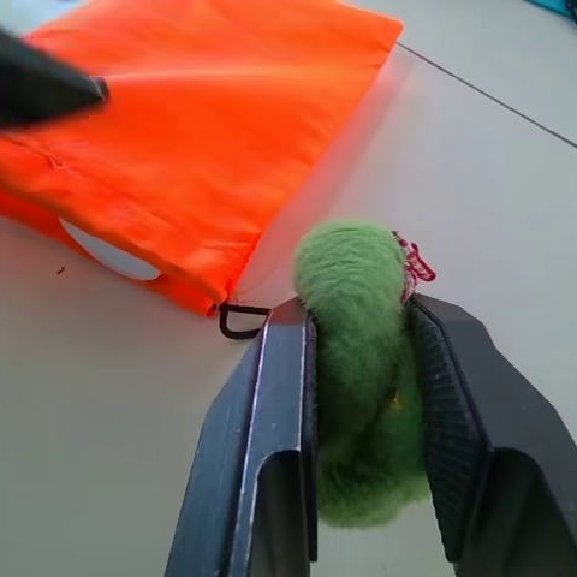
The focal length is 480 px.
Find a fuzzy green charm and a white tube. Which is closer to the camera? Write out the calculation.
Fuzzy green charm: pixel (356, 362), depth ≈ 7.8 cm
White tube: pixel (109, 255), depth ≈ 16.2 cm
Comparison: 7.8 < 16.2
Closer: fuzzy green charm
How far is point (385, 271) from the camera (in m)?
0.087
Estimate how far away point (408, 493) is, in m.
0.079
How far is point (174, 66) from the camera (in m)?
0.203
